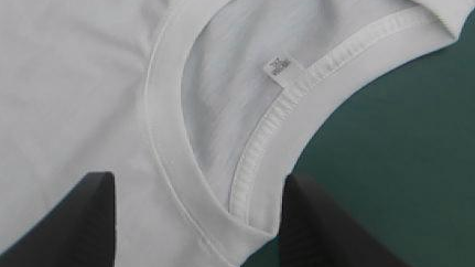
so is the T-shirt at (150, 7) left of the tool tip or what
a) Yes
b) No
a

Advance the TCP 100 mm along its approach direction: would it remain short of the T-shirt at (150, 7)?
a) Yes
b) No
a

